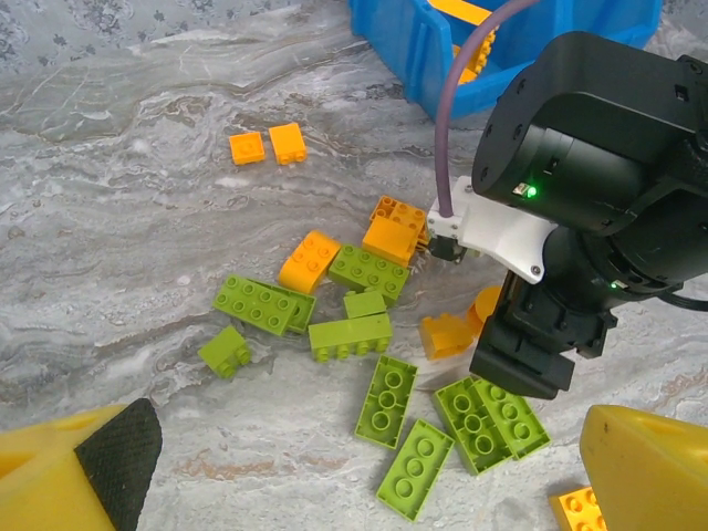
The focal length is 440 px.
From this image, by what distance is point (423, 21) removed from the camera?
1.364ft

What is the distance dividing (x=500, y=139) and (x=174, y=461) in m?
0.307

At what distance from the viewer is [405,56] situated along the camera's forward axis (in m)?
0.476

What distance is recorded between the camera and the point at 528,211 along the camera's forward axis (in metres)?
0.189

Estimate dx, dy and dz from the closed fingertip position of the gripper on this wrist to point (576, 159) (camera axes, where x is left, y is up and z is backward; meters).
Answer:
(-0.081, 0.076, -0.071)

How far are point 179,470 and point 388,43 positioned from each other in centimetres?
47.9

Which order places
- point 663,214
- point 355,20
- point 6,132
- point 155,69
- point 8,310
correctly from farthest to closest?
1. point 355,20
2. point 155,69
3. point 6,132
4. point 8,310
5. point 663,214

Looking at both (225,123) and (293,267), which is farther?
(225,123)

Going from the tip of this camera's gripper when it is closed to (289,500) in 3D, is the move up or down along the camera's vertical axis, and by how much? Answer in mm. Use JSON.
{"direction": "down", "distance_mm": 132}

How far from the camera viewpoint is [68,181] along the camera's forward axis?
42.6 centimetres

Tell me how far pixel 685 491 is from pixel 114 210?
45.9 cm

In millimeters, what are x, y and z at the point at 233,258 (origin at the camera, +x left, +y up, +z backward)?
(115, 7, -397)

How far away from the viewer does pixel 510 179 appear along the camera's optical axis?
0.572ft

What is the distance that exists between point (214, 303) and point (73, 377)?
0.123 m

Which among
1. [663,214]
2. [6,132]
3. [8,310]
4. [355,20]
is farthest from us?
[355,20]

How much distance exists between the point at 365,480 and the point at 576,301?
0.195m

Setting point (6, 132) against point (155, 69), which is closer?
point (6, 132)

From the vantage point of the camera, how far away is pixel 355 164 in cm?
45.8

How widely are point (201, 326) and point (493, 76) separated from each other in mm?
380

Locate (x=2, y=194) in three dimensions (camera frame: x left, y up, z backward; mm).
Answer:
(345, 70, -415)

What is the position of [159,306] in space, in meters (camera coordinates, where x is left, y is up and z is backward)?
(0.171, -0.035, -0.371)

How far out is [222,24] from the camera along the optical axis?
0.555 meters

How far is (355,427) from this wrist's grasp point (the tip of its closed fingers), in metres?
0.235

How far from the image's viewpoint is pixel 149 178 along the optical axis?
17.06 inches

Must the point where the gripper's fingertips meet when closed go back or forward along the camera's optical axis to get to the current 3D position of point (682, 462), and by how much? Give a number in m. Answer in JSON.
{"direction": "back", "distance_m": 0.028}

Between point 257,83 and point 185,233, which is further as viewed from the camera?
point 257,83

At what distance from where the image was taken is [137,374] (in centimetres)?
34.2
